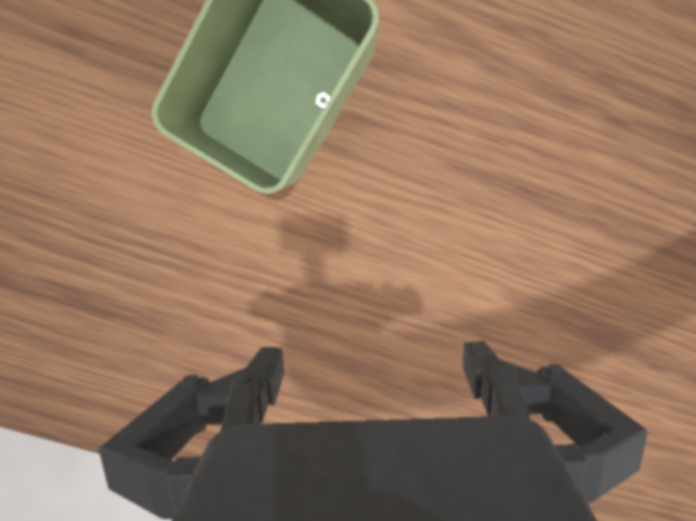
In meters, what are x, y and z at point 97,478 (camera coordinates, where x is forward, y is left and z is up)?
(0.422, 0.224, -0.196)

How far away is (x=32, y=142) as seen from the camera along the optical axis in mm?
379

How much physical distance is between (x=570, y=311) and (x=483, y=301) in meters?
0.082

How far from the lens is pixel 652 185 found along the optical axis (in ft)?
1.207

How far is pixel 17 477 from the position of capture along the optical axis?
1.316 feet

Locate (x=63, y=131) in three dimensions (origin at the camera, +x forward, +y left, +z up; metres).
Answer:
(0.376, 0.230, 0.105)

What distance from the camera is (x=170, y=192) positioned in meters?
0.385

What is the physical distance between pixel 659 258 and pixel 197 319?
16.56 inches

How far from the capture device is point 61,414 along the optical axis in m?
0.439

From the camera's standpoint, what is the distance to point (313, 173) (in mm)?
376

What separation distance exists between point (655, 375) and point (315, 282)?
0.337m

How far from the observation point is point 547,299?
396 millimetres

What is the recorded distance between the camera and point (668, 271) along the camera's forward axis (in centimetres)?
38.6
